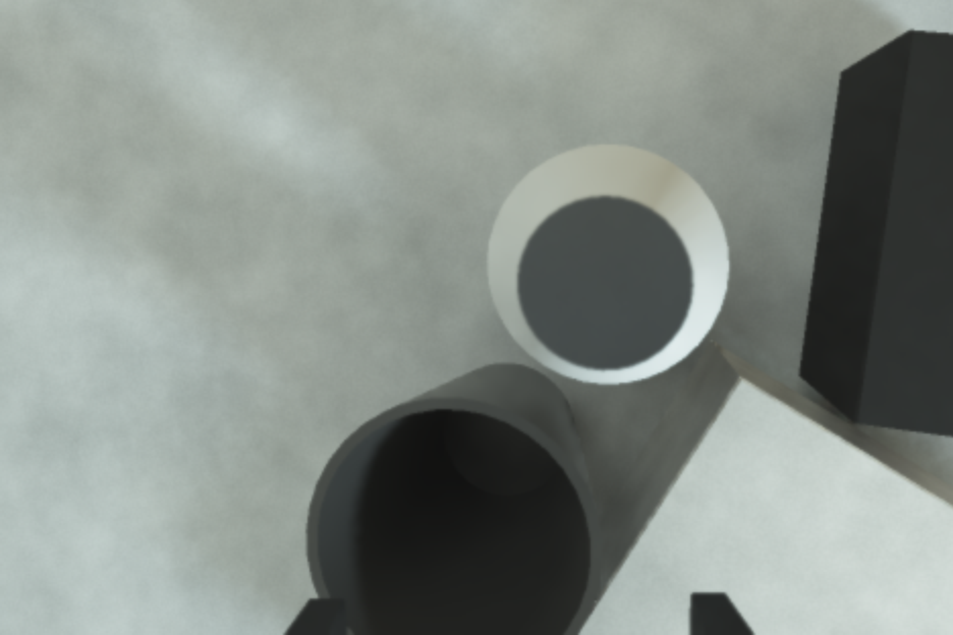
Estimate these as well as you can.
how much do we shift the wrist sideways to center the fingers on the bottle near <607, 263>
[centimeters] 1.5 cm right
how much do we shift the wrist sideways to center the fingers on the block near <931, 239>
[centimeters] 11.4 cm right
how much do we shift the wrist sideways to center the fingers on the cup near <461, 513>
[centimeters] 2.1 cm left
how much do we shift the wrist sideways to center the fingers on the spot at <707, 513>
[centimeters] 5.4 cm right
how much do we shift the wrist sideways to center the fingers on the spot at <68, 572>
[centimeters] 18.9 cm left
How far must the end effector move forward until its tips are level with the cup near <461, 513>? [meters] about 0.123 m
